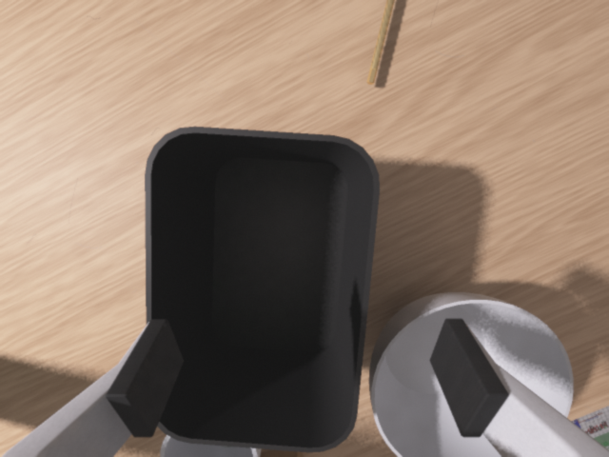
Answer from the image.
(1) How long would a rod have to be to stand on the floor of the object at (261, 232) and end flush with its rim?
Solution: 10 centimetres.
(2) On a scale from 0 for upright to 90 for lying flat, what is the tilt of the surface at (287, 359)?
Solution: 0 degrees.
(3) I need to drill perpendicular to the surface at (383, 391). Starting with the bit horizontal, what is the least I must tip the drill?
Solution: 27 degrees.
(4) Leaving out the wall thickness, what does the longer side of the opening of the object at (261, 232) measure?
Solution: 18 centimetres.
